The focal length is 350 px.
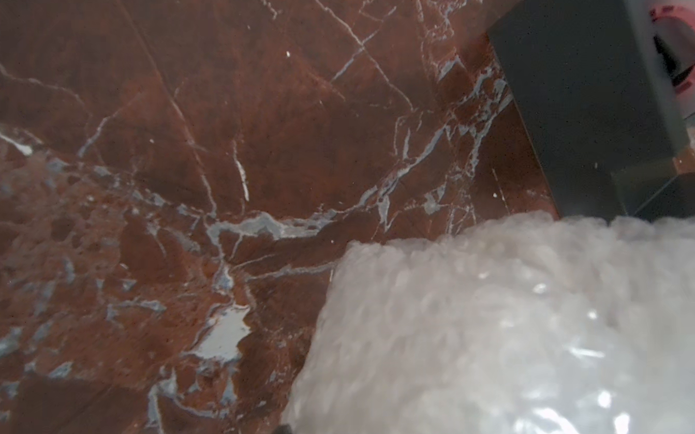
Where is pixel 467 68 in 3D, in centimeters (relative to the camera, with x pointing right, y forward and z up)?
(5.7, 16.7, 6.5)

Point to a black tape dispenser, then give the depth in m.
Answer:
[583,83], 0.143 m

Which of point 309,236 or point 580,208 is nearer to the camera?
point 309,236

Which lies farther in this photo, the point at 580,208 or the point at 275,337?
the point at 580,208

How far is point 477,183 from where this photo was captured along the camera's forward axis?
0.16m

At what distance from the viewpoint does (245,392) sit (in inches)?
4.84

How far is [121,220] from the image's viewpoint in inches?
4.59

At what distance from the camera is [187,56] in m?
0.13

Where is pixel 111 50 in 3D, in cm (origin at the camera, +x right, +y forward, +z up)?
(-7.6, 12.0, 5.0)

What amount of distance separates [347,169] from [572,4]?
0.10 m

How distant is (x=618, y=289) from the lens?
0.07 m

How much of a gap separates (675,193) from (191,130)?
0.654ft

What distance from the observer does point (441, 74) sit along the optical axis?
16.2cm

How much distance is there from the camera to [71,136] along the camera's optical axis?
115 mm

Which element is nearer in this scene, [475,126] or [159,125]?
[159,125]

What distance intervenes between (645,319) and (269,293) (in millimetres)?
108

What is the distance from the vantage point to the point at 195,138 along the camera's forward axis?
126 mm

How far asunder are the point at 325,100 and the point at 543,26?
96 mm
